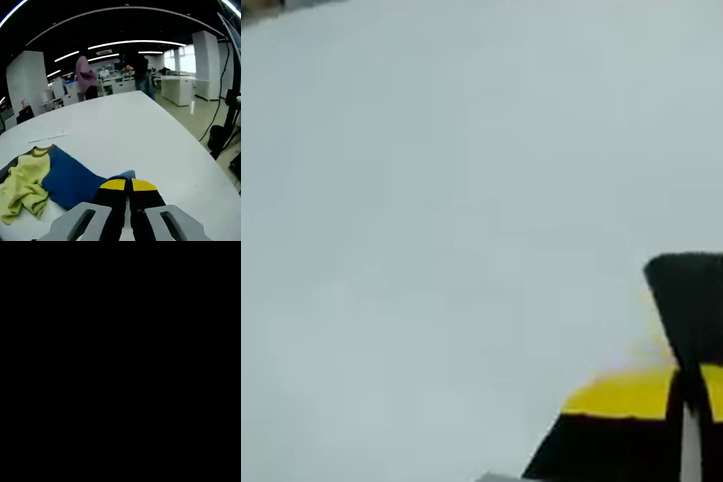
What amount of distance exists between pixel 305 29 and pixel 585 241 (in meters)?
0.980

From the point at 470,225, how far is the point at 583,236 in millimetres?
64

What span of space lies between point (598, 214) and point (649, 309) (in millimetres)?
71

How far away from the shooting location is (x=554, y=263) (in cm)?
22.3

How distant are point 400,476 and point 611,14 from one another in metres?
0.591

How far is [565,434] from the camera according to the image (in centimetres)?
8.6

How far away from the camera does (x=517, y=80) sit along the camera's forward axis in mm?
415

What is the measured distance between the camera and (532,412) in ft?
0.548

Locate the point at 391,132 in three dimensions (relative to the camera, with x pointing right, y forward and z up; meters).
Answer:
(-0.079, 0.382, 0.084)

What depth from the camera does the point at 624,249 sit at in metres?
0.217

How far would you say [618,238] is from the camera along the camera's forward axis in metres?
0.225

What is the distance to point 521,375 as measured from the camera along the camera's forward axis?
0.594 ft

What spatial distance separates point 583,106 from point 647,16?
28.7 cm

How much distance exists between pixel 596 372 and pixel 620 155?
0.521ft

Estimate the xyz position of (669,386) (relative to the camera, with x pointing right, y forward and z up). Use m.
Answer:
(0.039, 0.096, -0.034)

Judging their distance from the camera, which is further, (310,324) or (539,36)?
(539,36)

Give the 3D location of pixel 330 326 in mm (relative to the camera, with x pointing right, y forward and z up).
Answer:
(-81, 228, -44)

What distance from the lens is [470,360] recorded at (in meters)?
0.194

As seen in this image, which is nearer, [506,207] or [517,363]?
[517,363]

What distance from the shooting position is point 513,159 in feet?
1.003

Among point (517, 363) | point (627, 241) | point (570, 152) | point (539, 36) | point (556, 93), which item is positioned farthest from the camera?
point (539, 36)

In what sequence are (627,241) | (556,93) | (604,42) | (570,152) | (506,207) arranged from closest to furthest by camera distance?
(627,241), (506,207), (570,152), (556,93), (604,42)

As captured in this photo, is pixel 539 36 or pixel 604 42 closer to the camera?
pixel 604 42
